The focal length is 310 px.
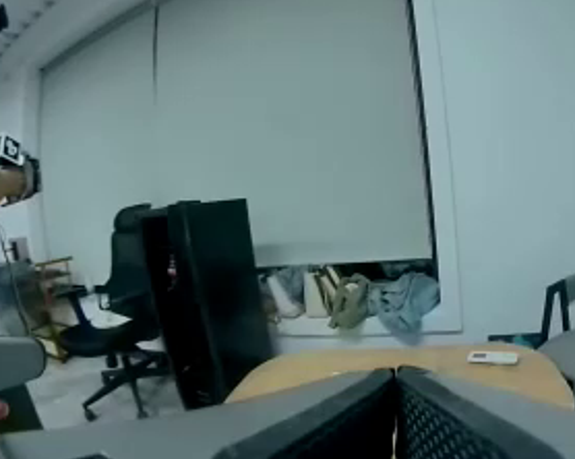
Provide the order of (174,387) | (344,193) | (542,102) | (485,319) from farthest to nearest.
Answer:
(174,387), (344,193), (485,319), (542,102)

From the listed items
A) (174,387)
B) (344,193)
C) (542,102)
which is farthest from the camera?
(174,387)

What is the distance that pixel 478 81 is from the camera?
1.154 m

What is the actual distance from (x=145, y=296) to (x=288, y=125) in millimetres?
1257

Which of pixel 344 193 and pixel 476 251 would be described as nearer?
pixel 476 251

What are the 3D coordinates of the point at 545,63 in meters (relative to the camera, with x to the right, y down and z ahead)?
(1.131, -0.791, 0.999)

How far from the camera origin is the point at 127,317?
5.979ft

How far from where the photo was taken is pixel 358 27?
1.518m

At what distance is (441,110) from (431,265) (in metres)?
0.847

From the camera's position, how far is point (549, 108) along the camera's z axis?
1.024 m

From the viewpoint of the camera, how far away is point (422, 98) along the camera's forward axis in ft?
4.191

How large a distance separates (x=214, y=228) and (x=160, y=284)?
0.419m

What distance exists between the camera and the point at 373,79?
1524 millimetres

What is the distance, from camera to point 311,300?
161.9 centimetres

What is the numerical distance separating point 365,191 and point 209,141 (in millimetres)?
1010

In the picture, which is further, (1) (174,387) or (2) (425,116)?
(1) (174,387)

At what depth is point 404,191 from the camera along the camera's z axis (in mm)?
1536

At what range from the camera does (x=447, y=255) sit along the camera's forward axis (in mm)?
1315

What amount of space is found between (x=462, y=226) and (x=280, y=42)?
1.452 meters

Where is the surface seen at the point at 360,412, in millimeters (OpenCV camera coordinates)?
(18, 54, 84)

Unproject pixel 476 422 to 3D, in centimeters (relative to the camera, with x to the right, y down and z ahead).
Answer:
(4.2, 4.8, 6.0)

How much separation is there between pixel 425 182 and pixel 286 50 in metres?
1.101
